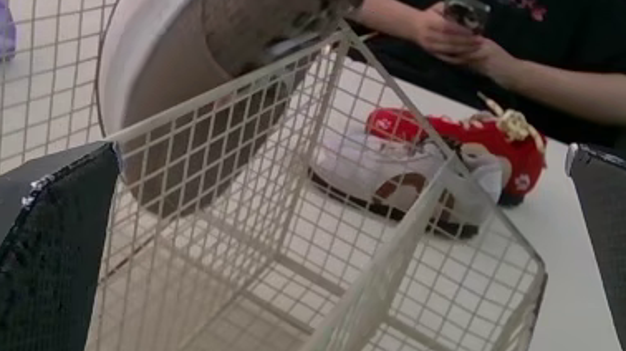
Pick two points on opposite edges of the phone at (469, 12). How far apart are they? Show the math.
Physical span ≈ 7.2 cm
Edge pixels: (445, 1), (486, 20)
Apparent span = √((486 - 445)² + (20 - 1)²) = 45 px
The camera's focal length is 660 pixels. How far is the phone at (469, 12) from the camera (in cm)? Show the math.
Depth = focal length × physical span / apparent span = 660 × 7.2 / 45 = 105.6 cm
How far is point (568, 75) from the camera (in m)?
1.083
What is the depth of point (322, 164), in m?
0.535
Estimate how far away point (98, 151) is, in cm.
9.4
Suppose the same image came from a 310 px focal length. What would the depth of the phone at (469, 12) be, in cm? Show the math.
Depth = focal length × physical span / apparent span = 310 × 7.2 / 45 = 49.6 cm
